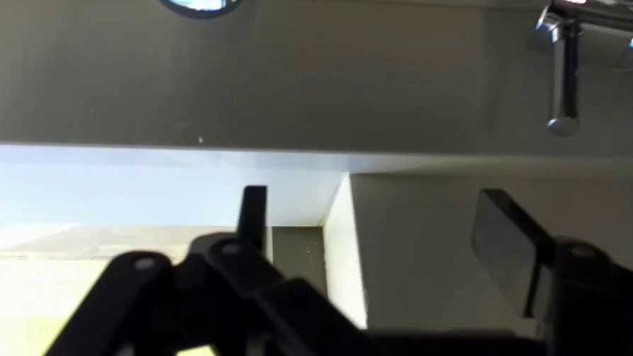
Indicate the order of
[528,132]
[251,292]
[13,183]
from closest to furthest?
[251,292], [13,183], [528,132]

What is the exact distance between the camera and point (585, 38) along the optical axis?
0.755 feet

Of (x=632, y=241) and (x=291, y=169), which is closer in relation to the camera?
(x=291, y=169)

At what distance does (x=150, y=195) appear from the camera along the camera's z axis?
0.273m

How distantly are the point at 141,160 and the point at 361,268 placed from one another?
4.58 inches

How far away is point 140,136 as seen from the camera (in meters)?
0.232

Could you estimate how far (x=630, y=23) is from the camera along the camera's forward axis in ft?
0.730

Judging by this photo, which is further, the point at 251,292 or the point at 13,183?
the point at 13,183

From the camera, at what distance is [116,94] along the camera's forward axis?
0.787ft

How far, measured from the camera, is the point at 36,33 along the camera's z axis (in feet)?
0.814

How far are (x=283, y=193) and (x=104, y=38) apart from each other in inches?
4.83

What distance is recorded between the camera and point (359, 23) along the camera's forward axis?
0.288m

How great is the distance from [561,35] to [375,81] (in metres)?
0.086

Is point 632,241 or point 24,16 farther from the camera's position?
point 632,241

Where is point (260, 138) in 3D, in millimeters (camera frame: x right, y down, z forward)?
(-27, -19, 243)

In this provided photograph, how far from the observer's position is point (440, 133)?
263mm

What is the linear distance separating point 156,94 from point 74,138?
0.140 feet

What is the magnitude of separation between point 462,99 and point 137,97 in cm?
16.4

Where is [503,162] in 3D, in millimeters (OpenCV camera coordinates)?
(92, -8, 267)

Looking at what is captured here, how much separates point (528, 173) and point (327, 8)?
5.43 inches

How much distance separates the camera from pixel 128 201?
27.9 centimetres

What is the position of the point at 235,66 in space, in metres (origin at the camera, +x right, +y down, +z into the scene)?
(-0.041, -0.057, 0.260)

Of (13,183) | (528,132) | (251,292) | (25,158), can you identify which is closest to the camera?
(251,292)
